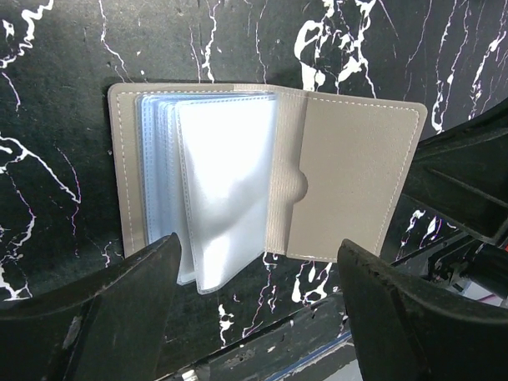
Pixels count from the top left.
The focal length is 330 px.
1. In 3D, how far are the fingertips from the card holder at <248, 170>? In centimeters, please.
4.1cm
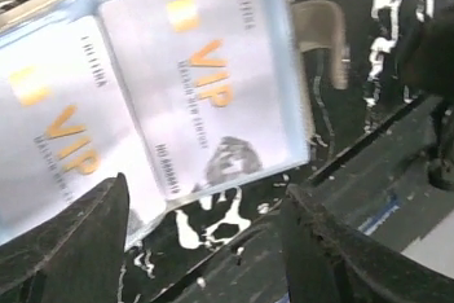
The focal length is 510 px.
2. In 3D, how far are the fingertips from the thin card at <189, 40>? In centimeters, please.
5.5cm
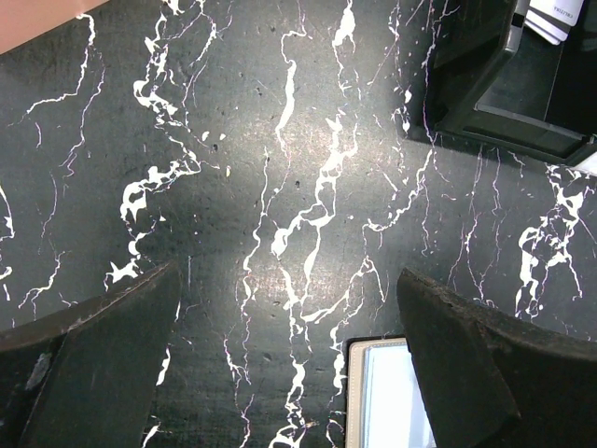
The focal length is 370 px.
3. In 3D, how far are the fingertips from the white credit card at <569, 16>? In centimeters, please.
31.1cm
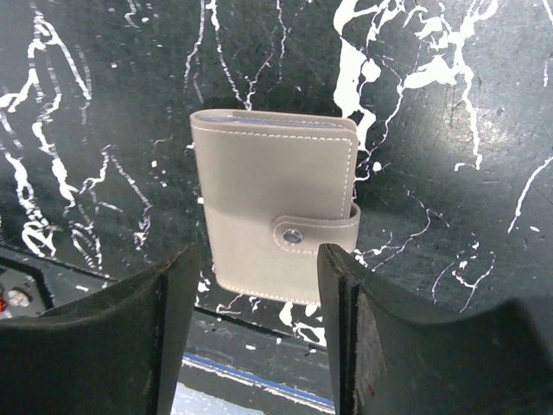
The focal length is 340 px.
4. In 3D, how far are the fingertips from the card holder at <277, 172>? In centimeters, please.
3.5cm
